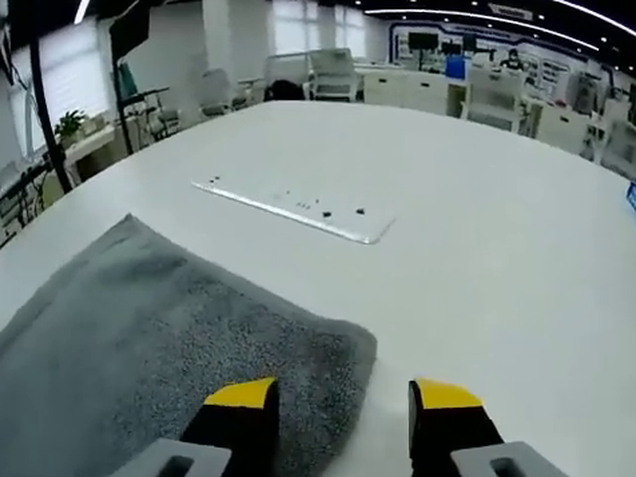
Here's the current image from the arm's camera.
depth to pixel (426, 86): 6.7 ft
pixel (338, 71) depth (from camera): 7.8 ft
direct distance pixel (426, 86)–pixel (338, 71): 2.8 ft
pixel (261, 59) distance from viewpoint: 12.6 ft
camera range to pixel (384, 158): 1.3 ft
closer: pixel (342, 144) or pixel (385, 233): Pixel (385, 233)
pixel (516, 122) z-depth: 5.6 ft
